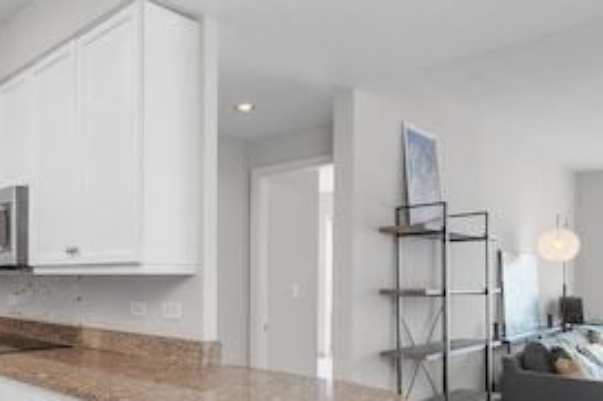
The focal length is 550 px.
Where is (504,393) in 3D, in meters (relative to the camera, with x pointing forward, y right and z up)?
(4.79, 1.57, -1.60)

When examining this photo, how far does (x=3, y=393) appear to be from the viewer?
208 cm

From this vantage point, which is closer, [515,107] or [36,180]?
[36,180]

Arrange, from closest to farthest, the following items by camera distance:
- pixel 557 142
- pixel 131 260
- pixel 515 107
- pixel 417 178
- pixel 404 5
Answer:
1. pixel 131 260
2. pixel 404 5
3. pixel 417 178
4. pixel 515 107
5. pixel 557 142

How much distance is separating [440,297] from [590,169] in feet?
15.6

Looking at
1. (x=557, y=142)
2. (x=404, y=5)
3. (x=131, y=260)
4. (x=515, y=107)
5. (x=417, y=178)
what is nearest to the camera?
(x=131, y=260)

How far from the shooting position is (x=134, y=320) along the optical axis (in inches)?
104

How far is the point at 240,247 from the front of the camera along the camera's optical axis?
15.0 feet

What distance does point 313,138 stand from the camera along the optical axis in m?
4.39

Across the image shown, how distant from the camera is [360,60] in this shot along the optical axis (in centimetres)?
318

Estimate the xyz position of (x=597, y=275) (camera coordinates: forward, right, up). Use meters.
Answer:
(8.12, 3.66, -1.07)

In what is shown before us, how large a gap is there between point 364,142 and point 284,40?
1.09 meters

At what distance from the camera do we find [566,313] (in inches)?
283

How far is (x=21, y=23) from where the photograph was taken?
2.87 m

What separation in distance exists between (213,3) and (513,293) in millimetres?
4616

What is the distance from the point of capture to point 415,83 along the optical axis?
4.21m

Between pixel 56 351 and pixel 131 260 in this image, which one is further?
pixel 56 351

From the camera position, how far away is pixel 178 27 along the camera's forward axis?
94.9 inches

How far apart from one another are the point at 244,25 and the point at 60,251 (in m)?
1.36

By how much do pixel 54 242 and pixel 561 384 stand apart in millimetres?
3830

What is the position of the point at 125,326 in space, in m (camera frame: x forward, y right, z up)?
(2.69, -0.93, -0.66)

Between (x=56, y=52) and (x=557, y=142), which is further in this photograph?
(x=557, y=142)

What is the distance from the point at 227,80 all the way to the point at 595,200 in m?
6.44
